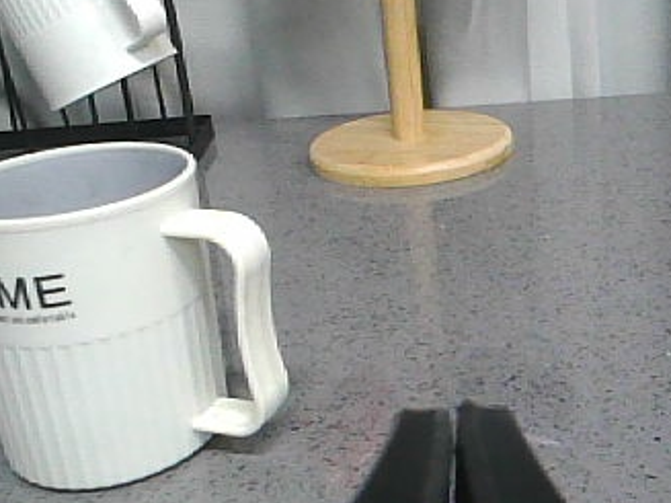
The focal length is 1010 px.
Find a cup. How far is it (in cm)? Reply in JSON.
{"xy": [74, 243], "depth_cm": 29.8}
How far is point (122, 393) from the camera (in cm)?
32.3
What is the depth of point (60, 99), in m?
0.602
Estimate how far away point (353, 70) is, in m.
0.767
